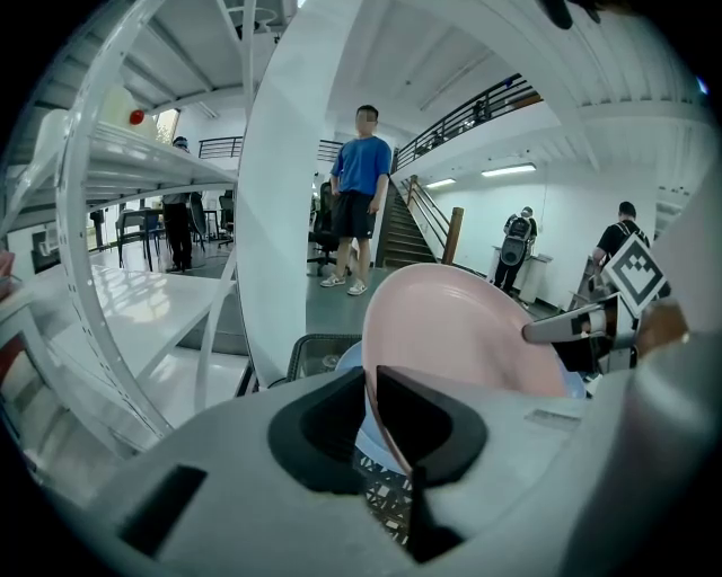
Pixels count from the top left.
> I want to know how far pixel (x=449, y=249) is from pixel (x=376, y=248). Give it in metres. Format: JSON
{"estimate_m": 1.366}
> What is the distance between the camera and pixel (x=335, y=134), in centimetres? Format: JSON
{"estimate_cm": 456.9}
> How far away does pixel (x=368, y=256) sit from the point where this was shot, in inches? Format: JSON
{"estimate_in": 61.4}
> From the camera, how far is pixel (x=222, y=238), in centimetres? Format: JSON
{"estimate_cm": 308.1}
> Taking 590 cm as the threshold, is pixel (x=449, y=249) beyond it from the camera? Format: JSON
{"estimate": false}
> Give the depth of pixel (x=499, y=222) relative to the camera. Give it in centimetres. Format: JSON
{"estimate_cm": 289.4}
